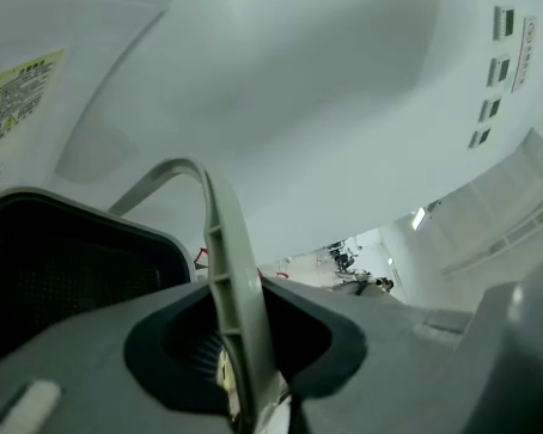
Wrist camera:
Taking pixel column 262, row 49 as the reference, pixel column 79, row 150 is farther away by 0.04 meters.
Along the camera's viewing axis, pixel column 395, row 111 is 0.30 meters out.
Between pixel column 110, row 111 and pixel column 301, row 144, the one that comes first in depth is pixel column 110, row 111.
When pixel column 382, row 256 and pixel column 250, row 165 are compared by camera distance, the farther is pixel column 382, row 256.
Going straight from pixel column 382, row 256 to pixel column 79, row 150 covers 6.51 meters.
